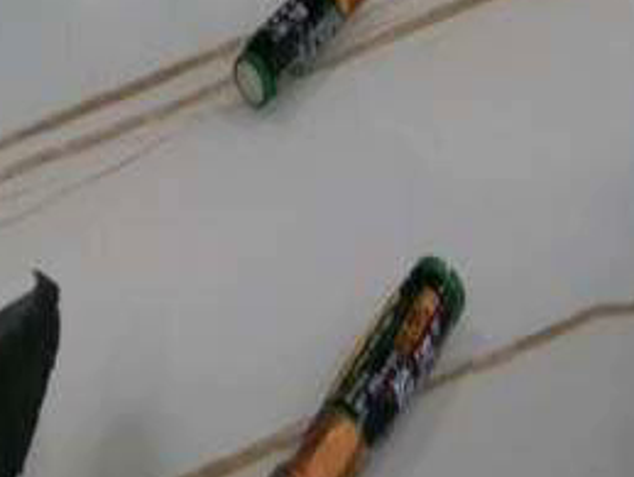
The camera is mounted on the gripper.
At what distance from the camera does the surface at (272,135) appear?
about 182 mm
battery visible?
yes
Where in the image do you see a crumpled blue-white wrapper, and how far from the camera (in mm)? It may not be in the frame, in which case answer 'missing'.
missing
